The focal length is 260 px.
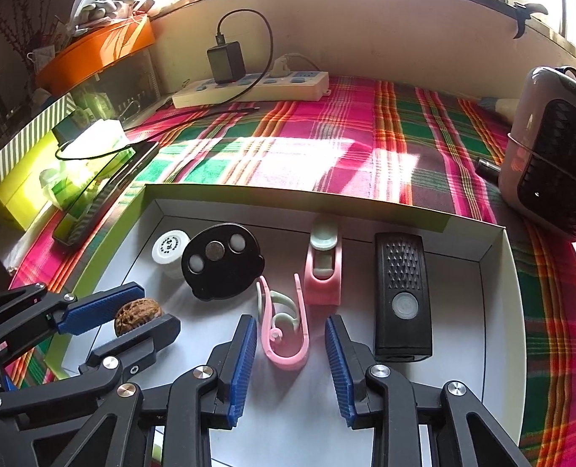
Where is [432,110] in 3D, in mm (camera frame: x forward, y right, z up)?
(292, 199, 177)

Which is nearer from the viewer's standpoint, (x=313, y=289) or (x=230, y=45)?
(x=313, y=289)

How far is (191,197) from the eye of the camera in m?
0.17

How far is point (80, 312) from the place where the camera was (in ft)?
0.33

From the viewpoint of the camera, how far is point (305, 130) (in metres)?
0.26

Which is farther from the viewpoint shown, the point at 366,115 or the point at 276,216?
the point at 366,115

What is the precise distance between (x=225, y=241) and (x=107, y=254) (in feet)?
0.29

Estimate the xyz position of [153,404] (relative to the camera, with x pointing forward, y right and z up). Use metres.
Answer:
(0.060, -0.043, -0.052)

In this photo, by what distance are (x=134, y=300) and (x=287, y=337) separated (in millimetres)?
96

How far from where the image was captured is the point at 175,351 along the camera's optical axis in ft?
0.41

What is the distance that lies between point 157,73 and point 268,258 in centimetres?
55.1

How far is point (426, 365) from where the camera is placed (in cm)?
10.4

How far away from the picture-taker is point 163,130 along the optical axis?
12.98 inches

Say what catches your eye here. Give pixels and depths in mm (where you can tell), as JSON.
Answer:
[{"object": "white bottle", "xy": [170, 249], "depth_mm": 148}, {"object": "black round holder", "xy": [223, 266], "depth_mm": 137}, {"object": "white shallow box", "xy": [497, 253], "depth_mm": 113}, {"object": "black remote", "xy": [403, 299], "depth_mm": 107}, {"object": "small heater", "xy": [564, 156]}, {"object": "brown walnut", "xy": [137, 313], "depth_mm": 114}]

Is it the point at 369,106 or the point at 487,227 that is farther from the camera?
the point at 369,106

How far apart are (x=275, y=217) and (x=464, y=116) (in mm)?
334

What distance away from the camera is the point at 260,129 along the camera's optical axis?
272 mm

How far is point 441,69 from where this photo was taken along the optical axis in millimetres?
314
